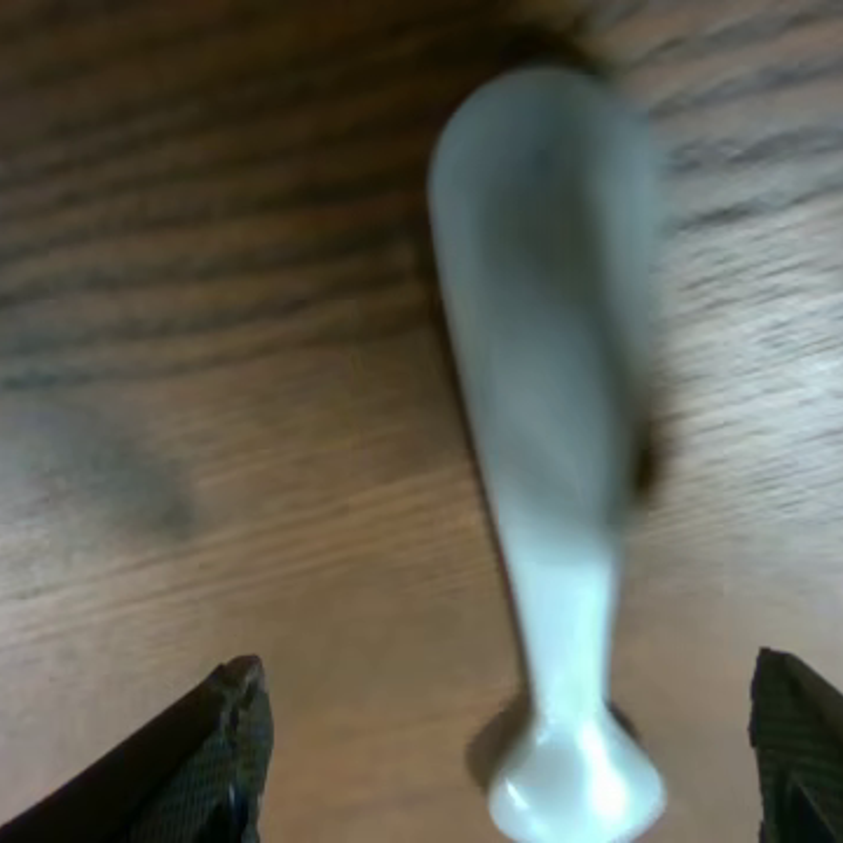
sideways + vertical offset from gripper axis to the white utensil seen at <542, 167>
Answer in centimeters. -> right by 0.5 cm, up by 6.2 cm
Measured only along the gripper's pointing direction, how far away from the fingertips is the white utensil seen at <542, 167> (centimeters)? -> 0.8 cm
